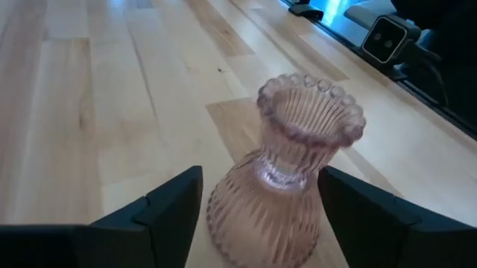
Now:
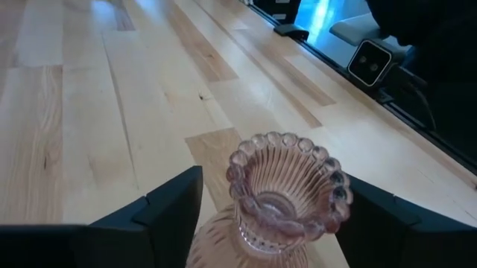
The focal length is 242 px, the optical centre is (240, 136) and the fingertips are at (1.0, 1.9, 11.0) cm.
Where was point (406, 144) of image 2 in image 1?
[418, 119]
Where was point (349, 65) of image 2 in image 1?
[364, 42]
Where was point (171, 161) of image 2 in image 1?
[193, 123]
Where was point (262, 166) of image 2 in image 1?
[285, 104]
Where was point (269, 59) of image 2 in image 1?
[284, 37]
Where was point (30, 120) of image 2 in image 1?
[65, 86]
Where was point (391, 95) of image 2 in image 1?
[405, 73]
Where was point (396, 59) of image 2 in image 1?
[412, 35]
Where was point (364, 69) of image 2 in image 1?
[379, 46]
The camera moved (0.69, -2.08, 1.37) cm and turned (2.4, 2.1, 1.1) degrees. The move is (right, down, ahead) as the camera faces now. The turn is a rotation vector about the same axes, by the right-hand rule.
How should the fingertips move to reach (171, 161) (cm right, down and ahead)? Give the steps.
Match in image 1: (193, 123)
Lens distortion: small
With the camera's turn undone = (193, 123) rotated by (-2.4, -2.1, -1.1) degrees = (184, 134)
Shift in y = 134 - 161 = -27 px
Pixels from centre = 134 - 136 = -2 px
Depth = (focal length · move down - pixels from centre · move ahead) / shift = (242 · (-2.08) - (-2) · 1.37) / (-27) = (-503.36 - (-2.74)) / (-27) = -500.62 / (-27) = 18.5 cm
Right of the camera = (x - centre x) · depth / focal length = (171 - 240) · 18.5 / 242 = -5.3 cm
Down from the camera = (y - centre y) · depth / focal length = (161 - 136) · 18.5 / 242 = 1.9 cm
From the fingertips = (right, down, depth) - fingertips = (-5.3, 1.9, 18.5) - (1.0, 1.9, 11.0) = (-6.3, 0.0, 7.5) cm
Would the fingertips close on that exact spot? no
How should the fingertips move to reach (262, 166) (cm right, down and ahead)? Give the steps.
Match in image 1: (285, 104)
Lens distortion: small
With the camera's turn undone = (285, 104) rotated by (-2.4, -2.1, -1.1) degrees = (275, 114)
Shift in y = 114 - 166 = -52 px
Pixels from centre = 114 - 136 = -22 px
Depth = (focal length · move down - pixels from centre · move ahead) / shift = (242 · (-2.08) - (-22) · 1.37) / (-52) = (-503.36 - (-30.14)) / (-52) = -473.22 / (-52) = 9.1 cm
Right of the camera = (x - centre x) · depth / focal length = (262 - 240) · 9.1 / 242 = 0.8 cm
Down from the camera = (y - centre y) · depth / focal length = (166 - 136) · 9.1 / 242 = 1.1 cm
From the fingertips = (right, down, depth) - fingertips = (0.8, 1.1, 9.1) - (1.0, 1.9, 11.0) = (-0.2, -0.8, -1.9) cm
Would the fingertips close on that exact spot? maybe
